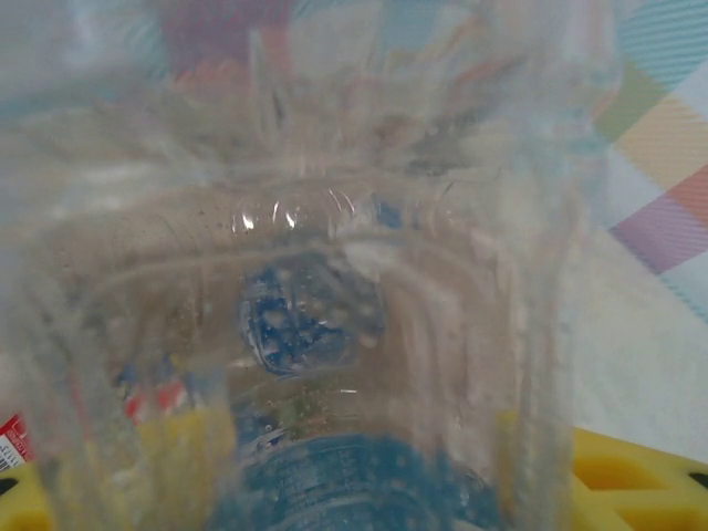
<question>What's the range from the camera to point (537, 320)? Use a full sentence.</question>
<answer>The range from the camera to point (537, 320) is 53.0 cm.</answer>
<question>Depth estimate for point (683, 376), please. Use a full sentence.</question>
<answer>The distance between the lens and point (683, 376) is 52.1 cm.</answer>
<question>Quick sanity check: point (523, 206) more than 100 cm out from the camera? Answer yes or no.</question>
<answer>no</answer>
